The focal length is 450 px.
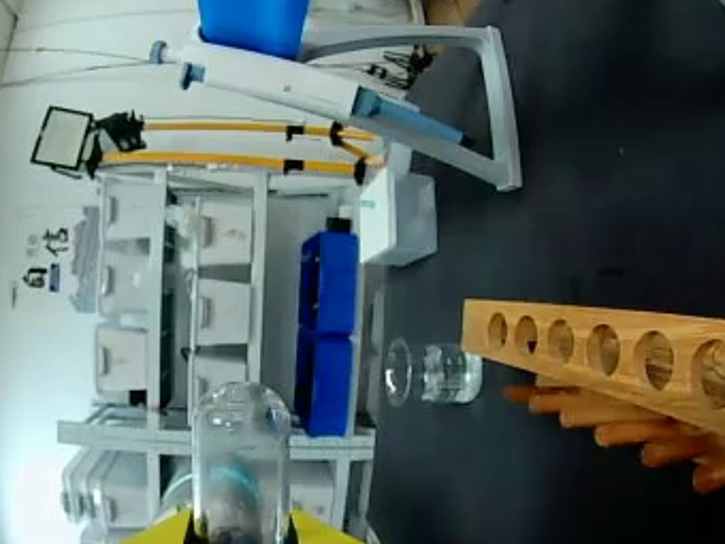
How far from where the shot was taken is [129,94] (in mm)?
2209

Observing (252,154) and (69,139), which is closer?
(69,139)

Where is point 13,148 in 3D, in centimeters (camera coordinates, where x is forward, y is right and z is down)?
(201.7, -196.6, -85.0)

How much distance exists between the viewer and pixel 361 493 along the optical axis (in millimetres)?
2070

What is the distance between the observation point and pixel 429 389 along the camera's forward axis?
16.28 inches

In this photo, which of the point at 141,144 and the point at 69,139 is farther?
the point at 141,144

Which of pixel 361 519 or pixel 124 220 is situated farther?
pixel 361 519

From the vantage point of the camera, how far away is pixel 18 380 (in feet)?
6.35

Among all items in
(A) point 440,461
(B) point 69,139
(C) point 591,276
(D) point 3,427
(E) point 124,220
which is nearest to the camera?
(C) point 591,276

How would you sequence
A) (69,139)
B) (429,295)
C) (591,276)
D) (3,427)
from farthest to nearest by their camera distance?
(3,427)
(69,139)
(429,295)
(591,276)

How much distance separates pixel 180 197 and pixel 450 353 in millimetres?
2017

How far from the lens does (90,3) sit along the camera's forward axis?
2204mm

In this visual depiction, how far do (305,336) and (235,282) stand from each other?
643 millimetres

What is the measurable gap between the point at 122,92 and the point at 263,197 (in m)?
1.26

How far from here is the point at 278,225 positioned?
93.34 inches

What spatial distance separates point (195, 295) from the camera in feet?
5.40

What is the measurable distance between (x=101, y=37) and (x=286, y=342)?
2221mm

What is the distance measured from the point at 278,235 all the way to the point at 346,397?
982mm

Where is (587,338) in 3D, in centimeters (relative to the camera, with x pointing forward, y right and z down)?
(18.2, 10.2, 2.4)

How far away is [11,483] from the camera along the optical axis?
185.7 centimetres

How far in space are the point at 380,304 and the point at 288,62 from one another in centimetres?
194.2

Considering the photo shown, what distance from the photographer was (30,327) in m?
1.98

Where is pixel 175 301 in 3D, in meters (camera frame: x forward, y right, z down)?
(2.094, -0.919, 0.135)
